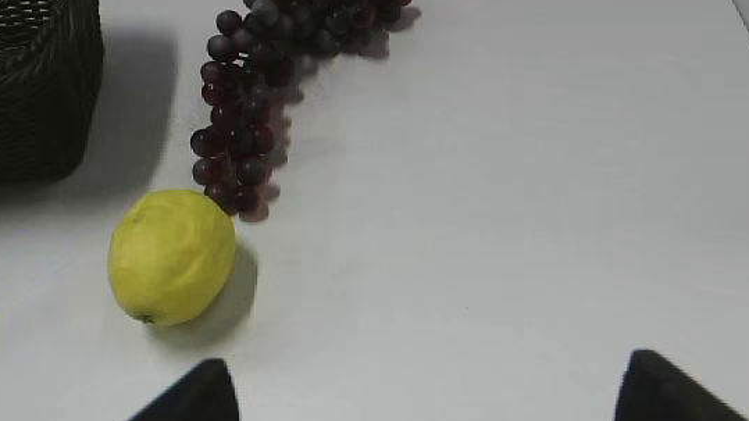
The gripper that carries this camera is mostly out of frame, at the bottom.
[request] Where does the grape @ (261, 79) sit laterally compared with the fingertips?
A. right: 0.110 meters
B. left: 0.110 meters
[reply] B
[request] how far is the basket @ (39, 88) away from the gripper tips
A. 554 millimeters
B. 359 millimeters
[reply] B
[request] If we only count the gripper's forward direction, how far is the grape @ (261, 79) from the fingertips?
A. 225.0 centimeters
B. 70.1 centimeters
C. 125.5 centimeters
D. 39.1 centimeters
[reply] D
